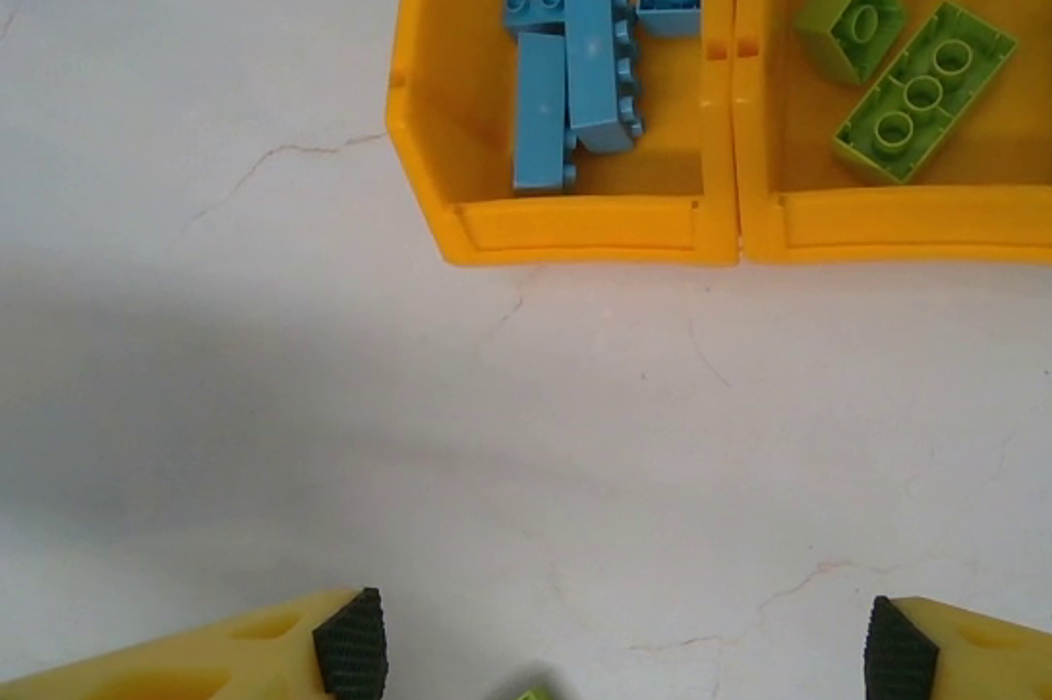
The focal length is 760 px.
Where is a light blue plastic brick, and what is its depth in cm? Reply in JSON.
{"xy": [604, 86], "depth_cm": 29.2}
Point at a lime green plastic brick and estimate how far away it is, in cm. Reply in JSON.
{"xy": [909, 115], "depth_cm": 27.3}
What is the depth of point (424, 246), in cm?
34.6
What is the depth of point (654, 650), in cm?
29.9
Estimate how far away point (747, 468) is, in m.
0.297
